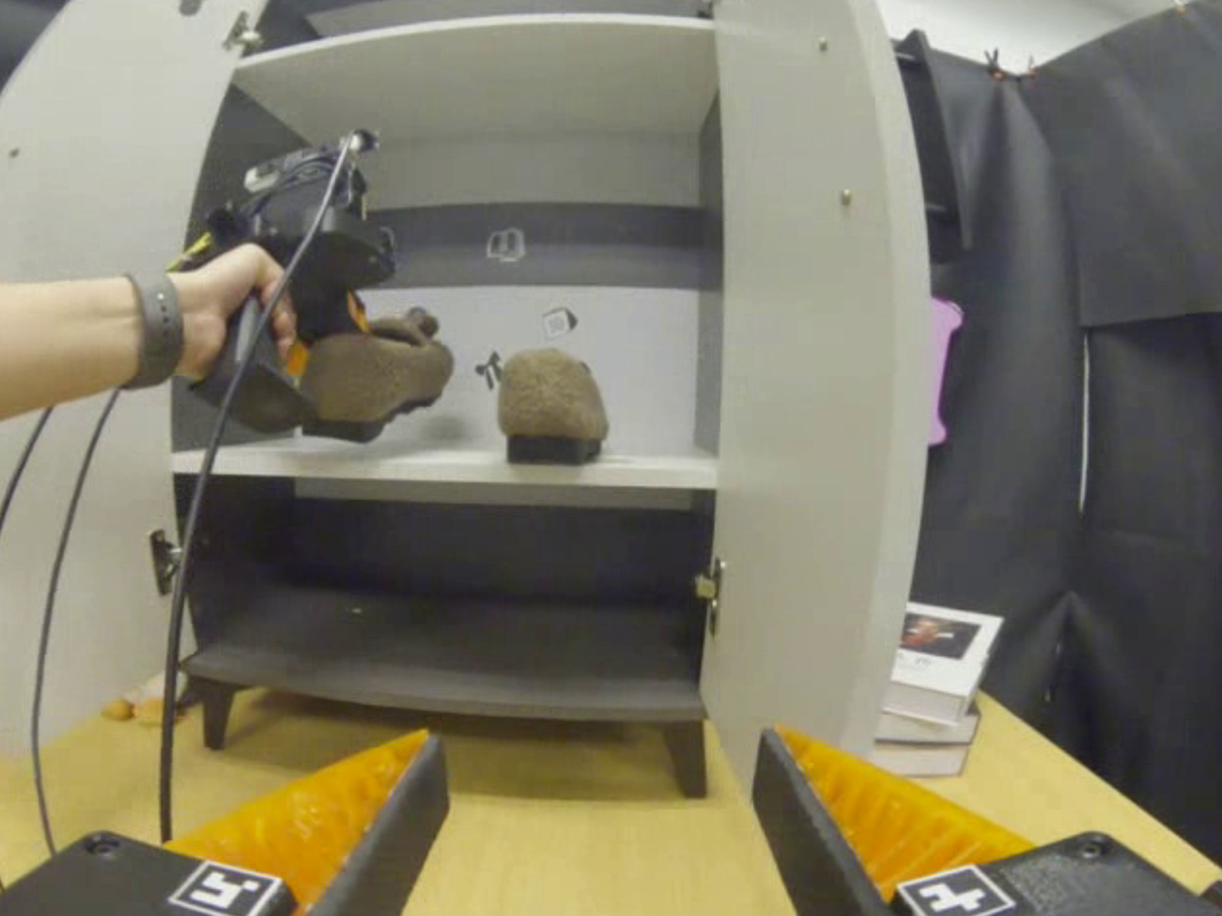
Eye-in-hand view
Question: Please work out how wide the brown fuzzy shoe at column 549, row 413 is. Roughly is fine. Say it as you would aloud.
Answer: Three inches.

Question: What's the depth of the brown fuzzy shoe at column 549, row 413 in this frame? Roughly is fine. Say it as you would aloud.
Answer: Sixteen inches.

